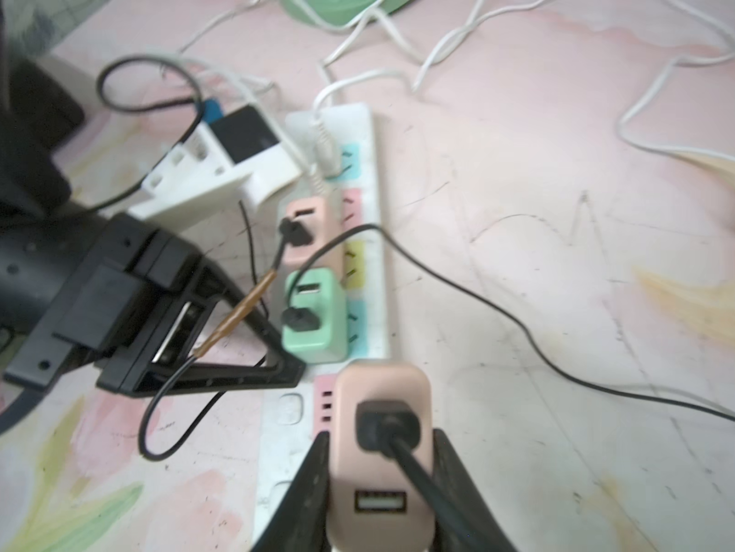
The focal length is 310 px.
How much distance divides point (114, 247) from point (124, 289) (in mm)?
16

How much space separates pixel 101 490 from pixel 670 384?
1.230 feet

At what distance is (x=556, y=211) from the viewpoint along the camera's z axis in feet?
0.802

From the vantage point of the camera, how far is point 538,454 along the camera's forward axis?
187mm

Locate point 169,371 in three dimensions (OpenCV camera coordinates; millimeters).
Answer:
(-92, 42, 147)

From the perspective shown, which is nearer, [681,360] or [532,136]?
[681,360]

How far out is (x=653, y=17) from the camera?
1.011ft

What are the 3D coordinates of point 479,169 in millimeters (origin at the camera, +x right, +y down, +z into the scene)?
(99, -87, 267)

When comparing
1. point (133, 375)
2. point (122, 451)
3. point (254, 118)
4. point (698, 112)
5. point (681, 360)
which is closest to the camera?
point (133, 375)

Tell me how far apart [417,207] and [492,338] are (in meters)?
0.115

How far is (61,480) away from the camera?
8.47 inches

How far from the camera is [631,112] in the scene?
10.49 inches

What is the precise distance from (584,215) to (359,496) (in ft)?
0.858

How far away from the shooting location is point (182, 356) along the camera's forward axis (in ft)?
0.514

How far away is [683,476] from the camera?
17.4 centimetres

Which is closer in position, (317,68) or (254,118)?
(254,118)

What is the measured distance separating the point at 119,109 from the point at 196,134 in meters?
0.286

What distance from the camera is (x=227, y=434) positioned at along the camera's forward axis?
213mm

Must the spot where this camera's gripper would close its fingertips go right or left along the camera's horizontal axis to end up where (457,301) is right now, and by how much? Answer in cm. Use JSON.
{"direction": "right", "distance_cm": 6.4}

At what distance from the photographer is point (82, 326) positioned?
117 millimetres

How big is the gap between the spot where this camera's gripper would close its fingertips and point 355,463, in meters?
0.022

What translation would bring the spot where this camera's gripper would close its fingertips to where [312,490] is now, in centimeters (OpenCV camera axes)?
(-1.5, -0.7, -2.9)

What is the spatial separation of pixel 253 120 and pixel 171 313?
105 millimetres

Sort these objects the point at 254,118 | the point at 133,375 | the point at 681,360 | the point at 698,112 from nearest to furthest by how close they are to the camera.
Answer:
1. the point at 133,375
2. the point at 254,118
3. the point at 681,360
4. the point at 698,112

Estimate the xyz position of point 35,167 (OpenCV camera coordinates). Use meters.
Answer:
(-0.137, -0.042, 0.131)

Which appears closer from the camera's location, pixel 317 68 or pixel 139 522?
pixel 139 522

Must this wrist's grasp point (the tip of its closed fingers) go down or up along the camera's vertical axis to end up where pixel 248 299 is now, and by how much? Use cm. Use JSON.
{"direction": "up", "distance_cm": 3.9}
